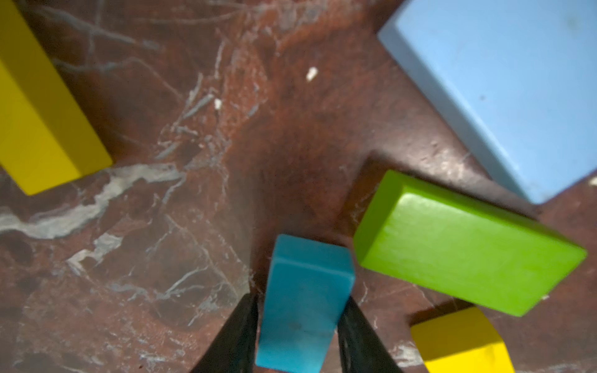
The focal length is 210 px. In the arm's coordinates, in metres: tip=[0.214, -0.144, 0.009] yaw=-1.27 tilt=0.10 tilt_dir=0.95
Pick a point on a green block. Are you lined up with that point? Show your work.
Green block: pixel (432, 237)
Going straight down, the gripper lands at: (297, 304)
Gap right in the picture ≈ 0.041 m
Gap up in the picture ≈ 0.046 m
Picture right, in the arm's axes = (cos(yaw), sin(yaw)) = (cos(-1.27), sin(-1.27)) = (0.296, -0.955)
Picture up, in the arm's axes = (-sin(yaw), cos(yaw)) = (0.955, 0.296)
Move = gap right * picture right + gap up * picture up = 0.041 * (0.296, -0.955) + 0.046 * (0.955, 0.296) = (0.056, -0.026) m
Target = tip + move = (0.214, -0.144) + (0.056, -0.026) = (0.270, -0.170) m
Distance to move = sqrt(0.056^2 + (-0.026)^2) = 0.062 m
Lined up (within 0.02 m)? 0.062 >= 0.02, so no
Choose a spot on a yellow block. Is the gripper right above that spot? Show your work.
Yellow block: pixel (53, 150)
Going straight down, the gripper lands at: (297, 304)
Gap right in the picture ≈ -0.073 m
Gap up in the picture ≈ 0.069 m
Picture right, in the arm's axes = (cos(yaw), sin(yaw)) = (cos(-1.27), sin(-1.27)) = (0.296, -0.955)
Picture up, in the arm's axes = (-sin(yaw), cos(yaw)) = (0.955, 0.296)
Move = gap right * picture right + gap up * picture up = -0.073 * (0.296, -0.955) + 0.069 * (0.955, 0.296) = (0.044, 0.090) m
Target = tip + move = (0.214, -0.144) + (0.044, 0.090) = (0.258, -0.054) m
Distance to move = sqrt(0.044^2 + 0.090^2) = 0.100 m
Lined up (within 0.02 m)? 0.100 >= 0.02, so no
